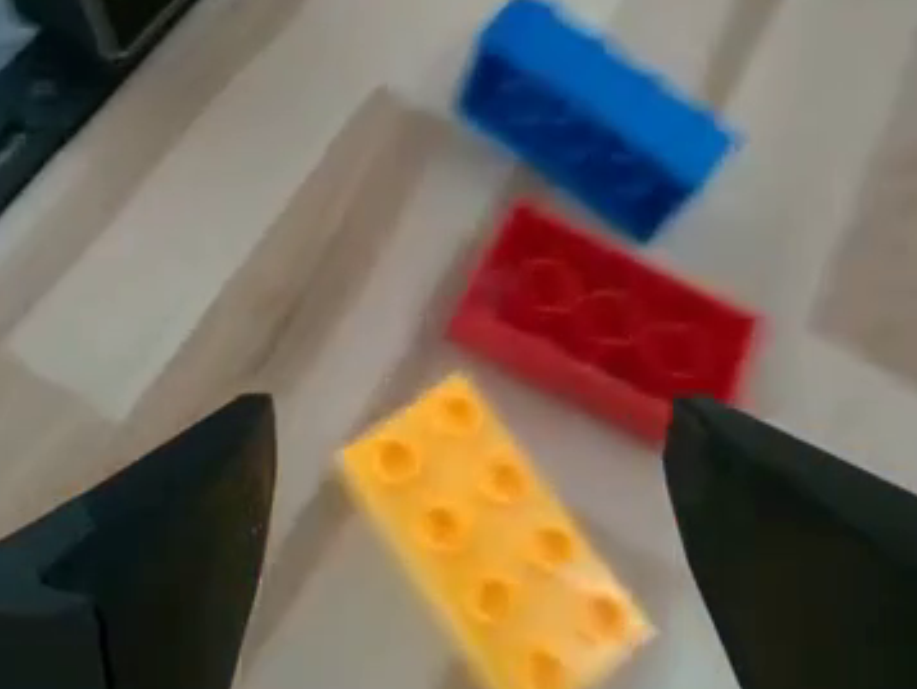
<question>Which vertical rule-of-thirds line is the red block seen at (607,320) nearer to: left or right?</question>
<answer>Right</answer>
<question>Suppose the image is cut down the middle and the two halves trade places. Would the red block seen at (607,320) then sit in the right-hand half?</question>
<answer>No</answer>
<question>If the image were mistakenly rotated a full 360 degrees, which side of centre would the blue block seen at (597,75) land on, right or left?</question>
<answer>Right</answer>
